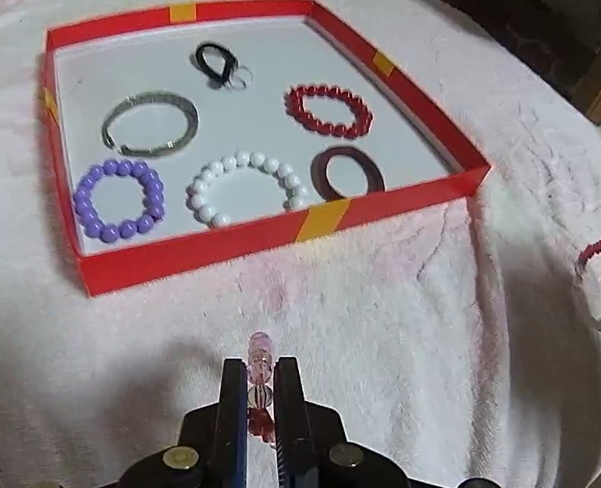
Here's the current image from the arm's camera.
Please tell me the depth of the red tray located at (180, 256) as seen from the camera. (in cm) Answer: 20.3
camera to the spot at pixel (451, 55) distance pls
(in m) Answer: 0.472
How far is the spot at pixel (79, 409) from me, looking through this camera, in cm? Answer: 16.6
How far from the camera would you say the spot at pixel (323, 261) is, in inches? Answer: 9.3
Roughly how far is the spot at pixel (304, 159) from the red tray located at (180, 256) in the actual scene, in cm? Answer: 11.5
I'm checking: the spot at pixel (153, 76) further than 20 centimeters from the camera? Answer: Yes.
